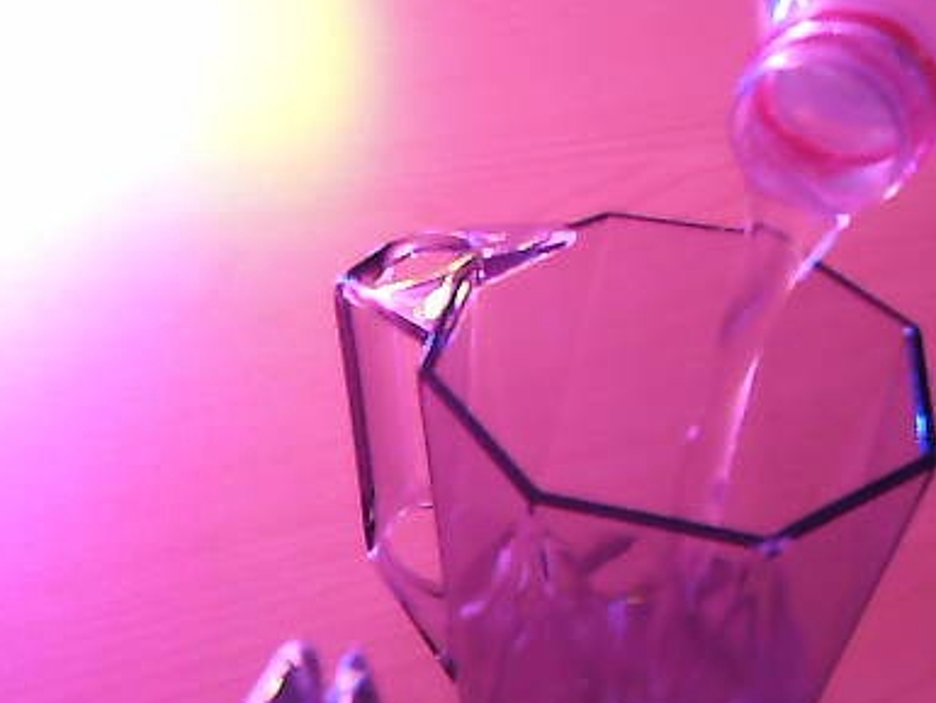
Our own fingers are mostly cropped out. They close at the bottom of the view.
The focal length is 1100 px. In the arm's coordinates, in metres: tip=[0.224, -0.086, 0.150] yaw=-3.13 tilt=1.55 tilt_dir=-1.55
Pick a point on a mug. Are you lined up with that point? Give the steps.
Mug: at (657, 519)
Where the gripper would land if lowered straight down: below the image
Error right in the image ≈ 0.038 m
Error up in the image ≈ 0.048 m
Image right, in the arm's axes = (cos(yaw), sin(yaw)) = (cos(-3.13), sin(-3.13)) = (-1.000, -0.012)
Image up, in the arm's axes = (-sin(yaw), cos(yaw)) = (0.012, -1.000)
Move = error right × image right + error up × image up = 0.038 × (-1.000, -0.012) + 0.048 × (0.012, -1.000) = (-0.037, -0.048) m
New position = tip + move = (0.224, -0.086) + (-0.037, -0.048) = (0.187, -0.134) m
Length of the move = √((-0.037)² + (-0.048)²) = 0.061 m
Lined up (within 0.02 m)? 0.061 ≥ 0.02, so no
